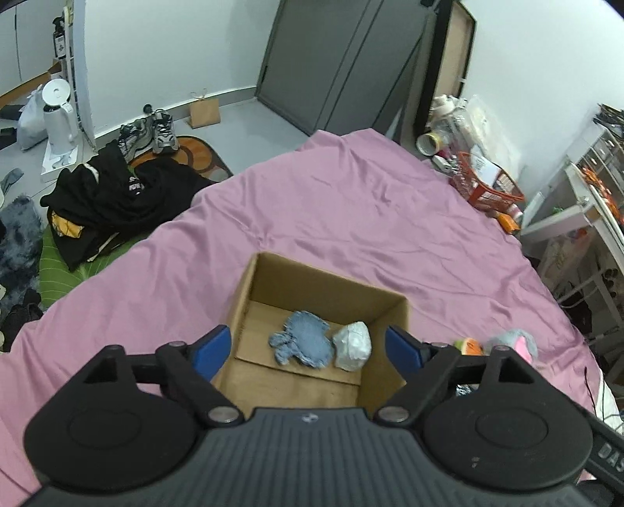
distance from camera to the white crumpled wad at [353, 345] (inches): 11.1
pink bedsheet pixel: [351, 218]
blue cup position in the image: No blue cup in view
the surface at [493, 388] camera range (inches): 2.4
